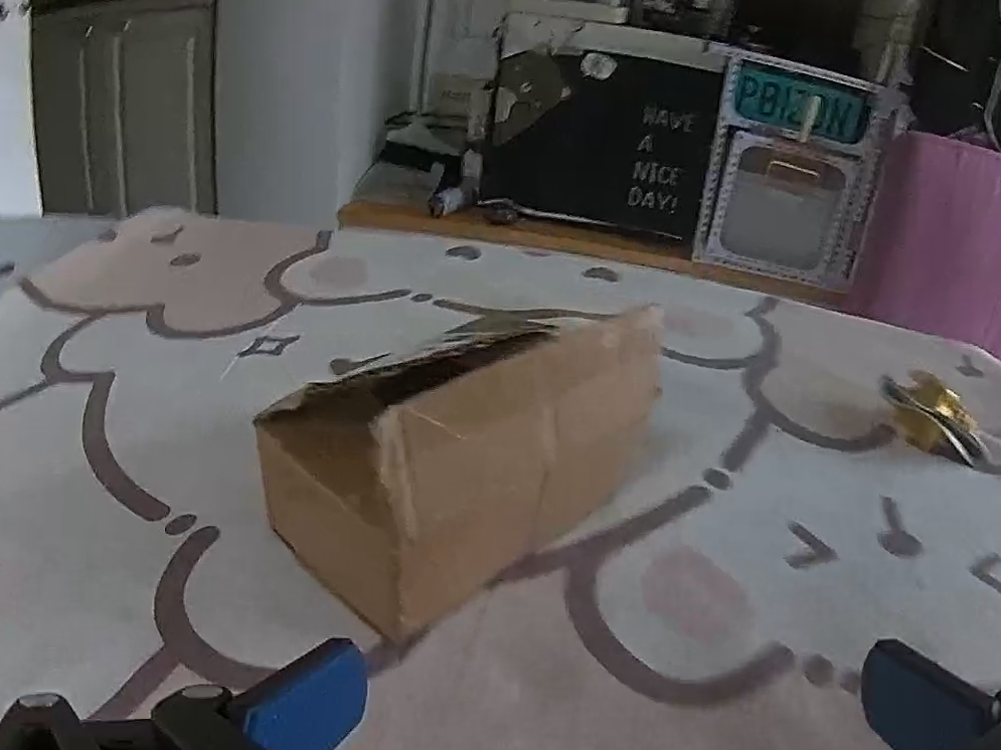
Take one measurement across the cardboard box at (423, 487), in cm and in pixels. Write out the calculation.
Real span ~ 15.2 cm
Opposite edges: (283, 539), (653, 402)
Span in pixels = sqrt((653 - 283)**2 + (539 - 402)**2) = 395 px
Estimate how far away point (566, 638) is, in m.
0.263
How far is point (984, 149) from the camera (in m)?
1.589
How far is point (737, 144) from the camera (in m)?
1.786
